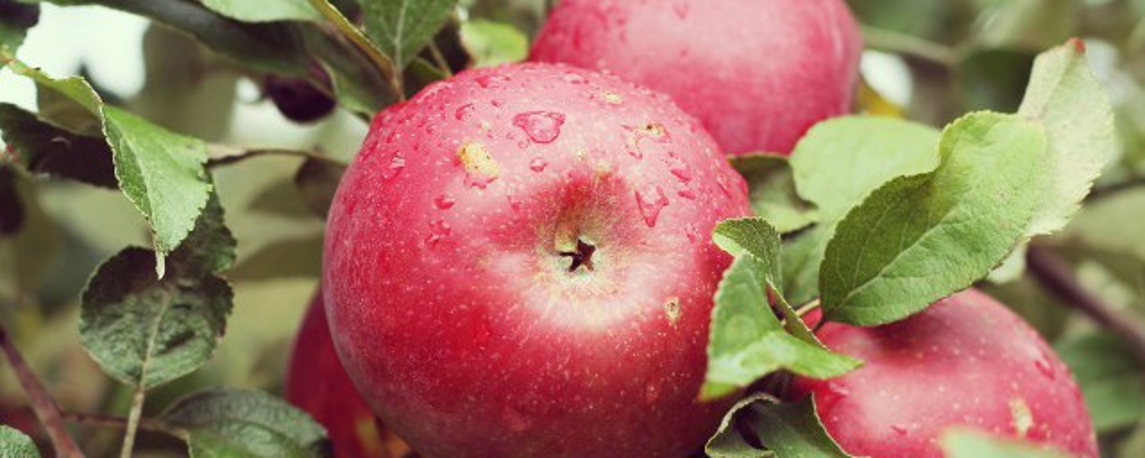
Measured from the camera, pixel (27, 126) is 15 inches away.
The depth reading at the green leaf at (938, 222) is 14 inches.
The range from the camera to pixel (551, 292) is 14 inches.
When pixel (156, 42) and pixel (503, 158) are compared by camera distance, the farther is pixel (156, 42).
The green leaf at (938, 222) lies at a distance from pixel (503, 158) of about 3 inches.
